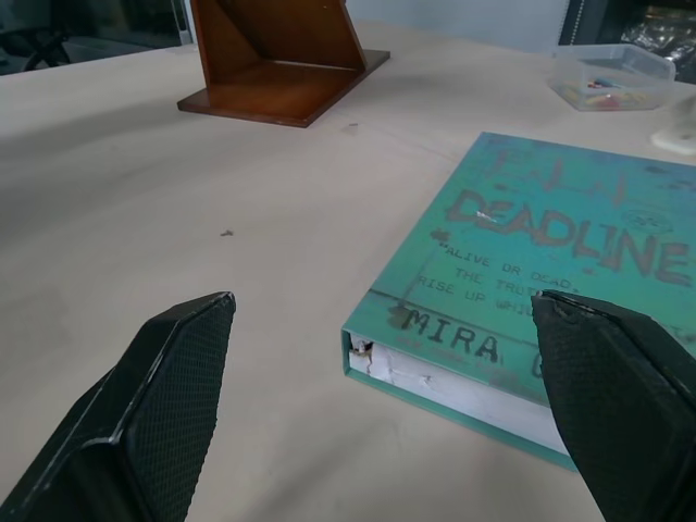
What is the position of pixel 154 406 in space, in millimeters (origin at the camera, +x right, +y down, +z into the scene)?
(-28, 22, 64)

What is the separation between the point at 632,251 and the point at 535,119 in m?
0.27

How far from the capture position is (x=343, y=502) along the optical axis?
161 millimetres

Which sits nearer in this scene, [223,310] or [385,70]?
[223,310]

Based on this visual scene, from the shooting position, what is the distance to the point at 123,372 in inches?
2.61

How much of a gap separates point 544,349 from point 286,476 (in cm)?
12.1

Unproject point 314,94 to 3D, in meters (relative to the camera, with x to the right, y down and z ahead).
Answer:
(-0.031, -0.196, 0.501)

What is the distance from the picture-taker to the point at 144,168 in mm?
382

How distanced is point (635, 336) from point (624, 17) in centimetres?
95.4

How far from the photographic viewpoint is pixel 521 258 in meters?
0.22

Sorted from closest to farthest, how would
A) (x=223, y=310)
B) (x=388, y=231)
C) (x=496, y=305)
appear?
(x=223, y=310)
(x=496, y=305)
(x=388, y=231)

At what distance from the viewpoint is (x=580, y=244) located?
22.9 cm

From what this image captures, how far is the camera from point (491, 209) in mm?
258

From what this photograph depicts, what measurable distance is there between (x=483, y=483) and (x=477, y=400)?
3.1cm

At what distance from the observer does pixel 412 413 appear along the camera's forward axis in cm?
19.0

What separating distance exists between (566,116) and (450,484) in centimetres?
41.6

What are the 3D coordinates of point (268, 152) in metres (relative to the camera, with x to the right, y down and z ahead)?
(-0.068, -0.100, 0.397)

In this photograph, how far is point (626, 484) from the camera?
0.213 ft

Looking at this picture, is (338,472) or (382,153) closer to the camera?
(338,472)

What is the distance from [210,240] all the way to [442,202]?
0.15 meters

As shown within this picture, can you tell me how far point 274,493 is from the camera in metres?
0.16

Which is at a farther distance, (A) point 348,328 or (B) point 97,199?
(B) point 97,199

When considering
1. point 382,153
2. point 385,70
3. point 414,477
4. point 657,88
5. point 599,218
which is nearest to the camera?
point 414,477
